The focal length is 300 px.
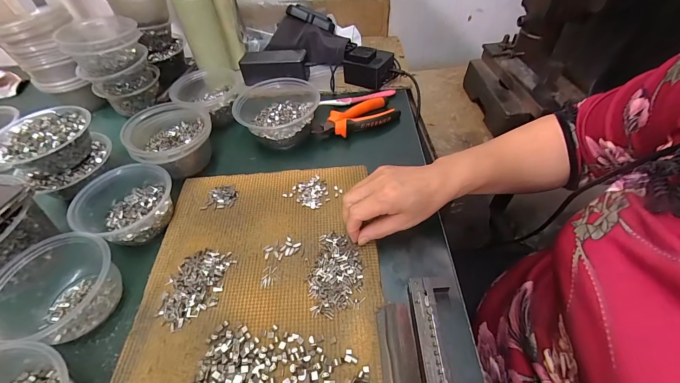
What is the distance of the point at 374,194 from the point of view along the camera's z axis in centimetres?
32.8

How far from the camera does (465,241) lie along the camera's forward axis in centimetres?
120.3

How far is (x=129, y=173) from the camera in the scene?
0.406 metres

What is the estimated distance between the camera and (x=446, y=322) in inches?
12.11

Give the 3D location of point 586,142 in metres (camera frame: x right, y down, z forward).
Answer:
(0.269, -0.053, 0.331)

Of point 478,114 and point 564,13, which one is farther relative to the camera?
point 478,114

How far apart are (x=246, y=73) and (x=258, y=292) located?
45.2 centimetres

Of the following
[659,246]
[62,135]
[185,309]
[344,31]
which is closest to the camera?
[659,246]

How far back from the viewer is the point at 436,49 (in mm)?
749

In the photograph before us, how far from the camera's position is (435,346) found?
266 mm

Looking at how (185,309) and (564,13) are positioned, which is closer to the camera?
(185,309)

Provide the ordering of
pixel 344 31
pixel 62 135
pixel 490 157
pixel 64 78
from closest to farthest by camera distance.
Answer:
pixel 490 157 → pixel 62 135 → pixel 64 78 → pixel 344 31

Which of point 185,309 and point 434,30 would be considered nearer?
point 185,309

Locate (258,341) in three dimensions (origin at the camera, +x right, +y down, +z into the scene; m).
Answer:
(-0.080, 0.147, 0.297)

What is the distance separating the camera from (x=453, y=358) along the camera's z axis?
28.3 cm

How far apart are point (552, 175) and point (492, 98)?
204 millimetres

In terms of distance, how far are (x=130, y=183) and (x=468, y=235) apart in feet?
3.704

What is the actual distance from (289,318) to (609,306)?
0.262 metres

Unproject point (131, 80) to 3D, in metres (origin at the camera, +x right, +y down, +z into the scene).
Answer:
(-0.360, -0.191, 0.524)

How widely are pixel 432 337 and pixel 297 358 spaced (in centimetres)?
12.6

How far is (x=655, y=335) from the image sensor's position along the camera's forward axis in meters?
0.183

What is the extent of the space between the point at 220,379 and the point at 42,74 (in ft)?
1.977

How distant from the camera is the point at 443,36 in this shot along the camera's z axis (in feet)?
2.384
